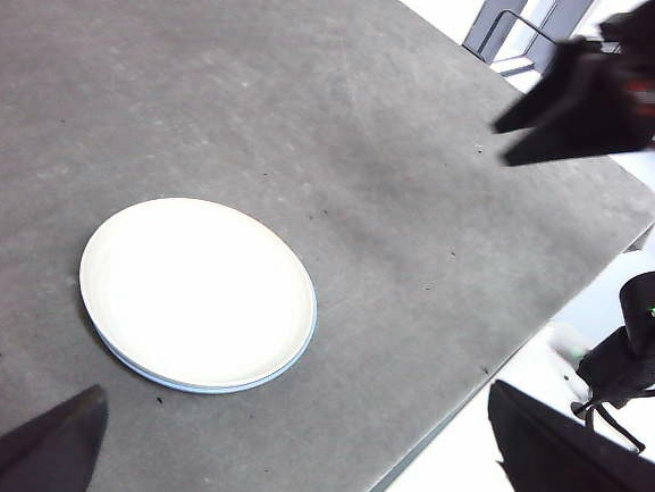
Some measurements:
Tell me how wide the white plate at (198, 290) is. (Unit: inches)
It measures about 8.4 inches.
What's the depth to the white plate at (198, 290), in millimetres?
I'd say 475 millimetres.
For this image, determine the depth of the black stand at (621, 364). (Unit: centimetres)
The depth is 51.2 centimetres.
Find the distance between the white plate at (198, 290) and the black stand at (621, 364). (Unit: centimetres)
I'd say 42.0 centimetres.
